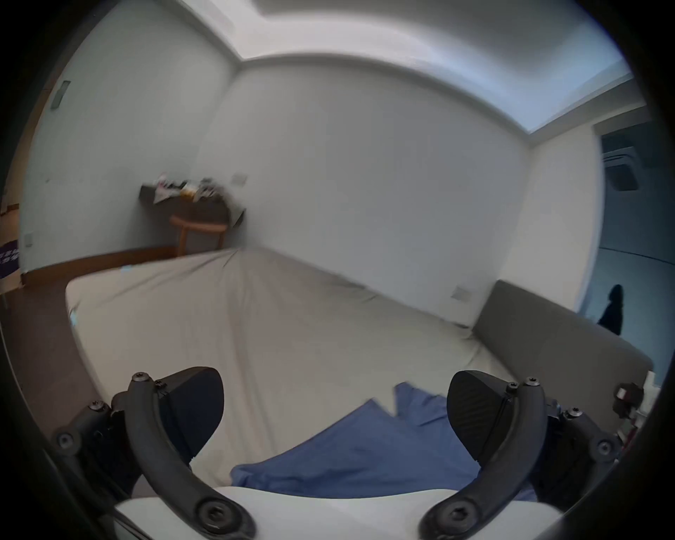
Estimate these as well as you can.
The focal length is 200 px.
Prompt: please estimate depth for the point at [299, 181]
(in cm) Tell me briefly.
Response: Estimated at 152.3 centimeters.

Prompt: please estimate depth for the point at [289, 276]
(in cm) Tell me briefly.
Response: Estimated at 122.0 centimeters.

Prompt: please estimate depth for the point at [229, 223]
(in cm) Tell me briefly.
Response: Estimated at 147.2 centimeters.

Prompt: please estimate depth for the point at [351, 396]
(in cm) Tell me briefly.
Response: Estimated at 47.7 centimeters.

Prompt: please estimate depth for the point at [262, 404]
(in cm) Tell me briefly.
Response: Estimated at 35.7 centimeters.

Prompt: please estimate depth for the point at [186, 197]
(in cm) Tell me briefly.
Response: Estimated at 109.2 centimeters.

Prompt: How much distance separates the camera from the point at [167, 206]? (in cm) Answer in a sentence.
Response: The camera is 109.3 centimeters from the point at [167, 206].

